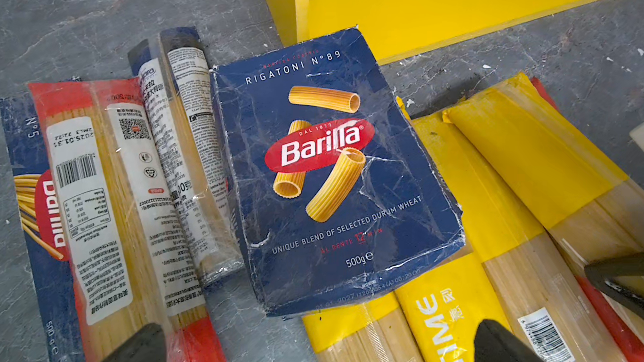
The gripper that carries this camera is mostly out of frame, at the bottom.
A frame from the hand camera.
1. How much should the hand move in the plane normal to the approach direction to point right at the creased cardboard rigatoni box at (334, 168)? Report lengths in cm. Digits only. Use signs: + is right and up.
+1.3, -2.3
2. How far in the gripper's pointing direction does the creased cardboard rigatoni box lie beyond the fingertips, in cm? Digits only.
15.1
